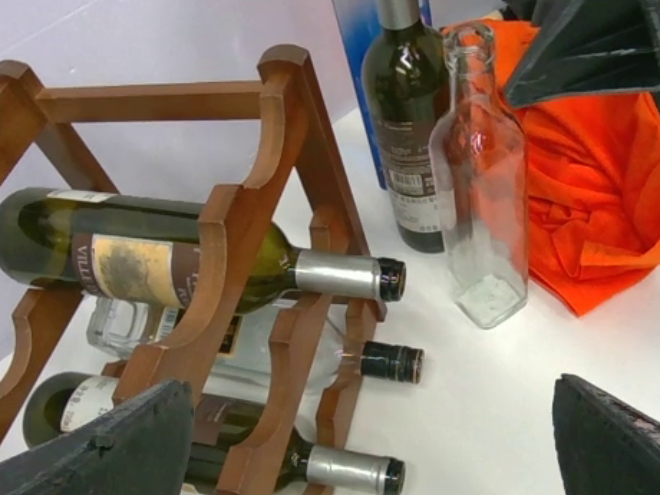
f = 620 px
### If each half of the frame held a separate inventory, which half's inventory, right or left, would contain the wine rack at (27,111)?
left

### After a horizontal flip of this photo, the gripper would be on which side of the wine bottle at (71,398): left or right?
left

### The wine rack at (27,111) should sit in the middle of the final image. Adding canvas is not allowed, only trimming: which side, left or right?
right

